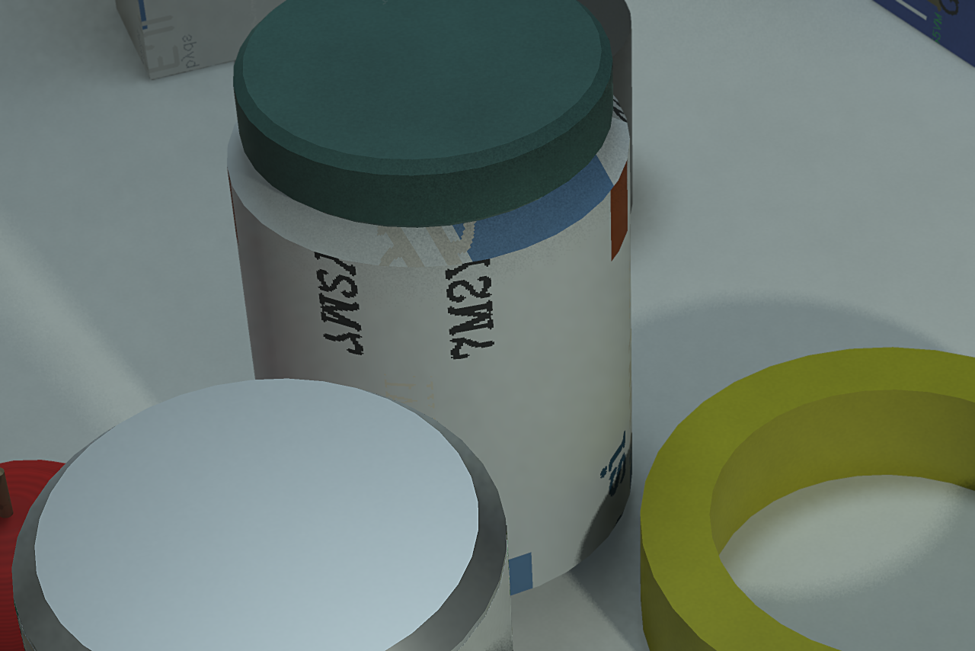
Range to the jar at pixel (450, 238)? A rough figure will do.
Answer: About 453 mm
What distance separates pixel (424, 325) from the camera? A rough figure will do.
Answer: About 462 mm
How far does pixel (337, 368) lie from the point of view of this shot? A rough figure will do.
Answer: About 474 mm
